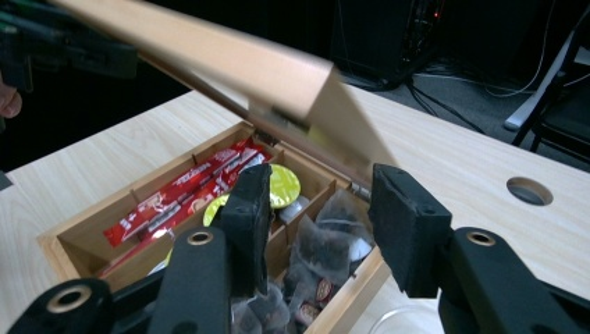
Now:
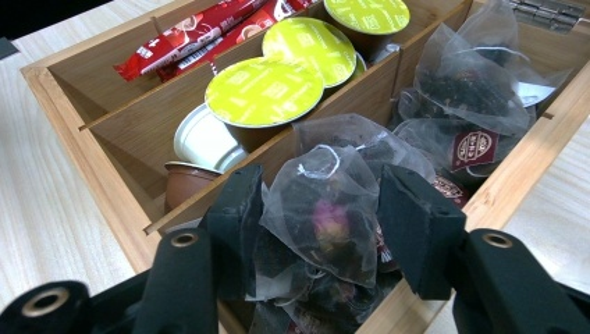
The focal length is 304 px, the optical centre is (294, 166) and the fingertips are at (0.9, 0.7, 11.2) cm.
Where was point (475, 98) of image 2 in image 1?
[326, 257]
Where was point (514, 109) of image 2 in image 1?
[346, 264]
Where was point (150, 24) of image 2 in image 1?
[130, 195]
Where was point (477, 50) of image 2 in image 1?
[334, 222]
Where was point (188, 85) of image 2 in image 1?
[155, 250]
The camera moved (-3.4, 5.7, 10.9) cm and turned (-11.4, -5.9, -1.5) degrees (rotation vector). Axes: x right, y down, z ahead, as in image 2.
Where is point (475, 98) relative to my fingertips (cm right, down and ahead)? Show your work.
Same point in image 1: (326, 257)
Lens distortion: small
With the camera's turn undone = (326, 257) rotated by (11.4, 5.9, 1.5) degrees = (355, 196)
Parallax in x = 355 - 475 = -120 px
Pixels from centre = 355 - 294 = 61 px
Depth = (focal length * move right - pixels from centre * move ahead) / parallax = (304 * (-3.4) - 61 * 10.9) / (-120) = (-1033.6 - 664.9) / (-120) = -1698.5 / (-120) = 14.2 cm
Right of the camera = (x - centre x) * depth / focal length = (475 - 294) * 14.2 / 304 = 8.5 cm
Down from the camera = (y - centre y) * depth / focal length = (98 - 166) * 14.2 / 304 = -3.2 cm
From the fingertips = (right, down, depth) - fingertips = (8.5, -3.2, 14.2) - (0.9, 0.7, 11.2) = (7.6, -3.9, 3.0) cm
If I closed now, would that point be between the fingertips? no
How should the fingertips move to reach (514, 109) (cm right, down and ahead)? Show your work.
Same point in image 1: (346, 264)
Lens distortion: small
With the camera's turn undone = (346, 264) rotated by (11.4, 5.9, 1.5) degrees = (374, 204)
Parallax in x = 374 - 514 = -140 px
Pixels from centre = 374 - 294 = 80 px
Depth = (focal length * move right - pixels from centre * move ahead) / parallax = (304 * (-3.4) - 80 * 10.9) / (-140) = (-1033.6 - 872) / (-140) = -1905.6 / (-140) = 13.6 cm
Right of the camera: about 10.0 cm
Down from the camera: about -2.6 cm
From the fingertips = (right, down, depth) - fingertips = (10.0, -2.6, 13.6) - (0.9, 0.7, 11.2) = (9.1, -3.3, 2.4) cm
If I closed now, would that point be between the fingertips? no
